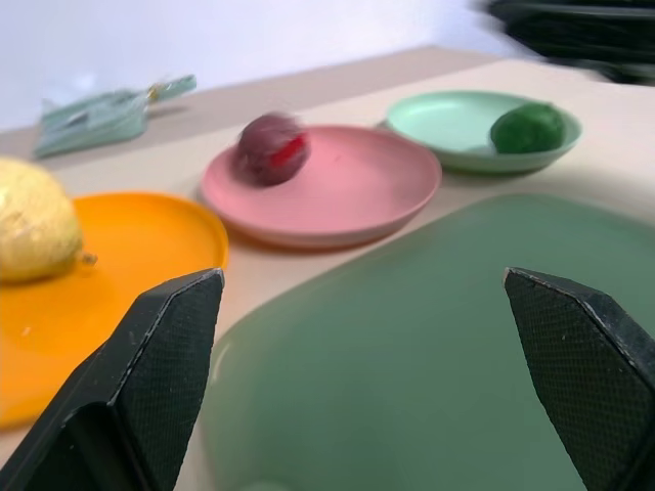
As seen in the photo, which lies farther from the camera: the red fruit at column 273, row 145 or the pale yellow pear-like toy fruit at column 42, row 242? The red fruit, by depth.
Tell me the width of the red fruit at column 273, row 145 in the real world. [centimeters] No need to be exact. I'd say 6cm.
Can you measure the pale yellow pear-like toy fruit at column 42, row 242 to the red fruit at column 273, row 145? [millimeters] 179mm
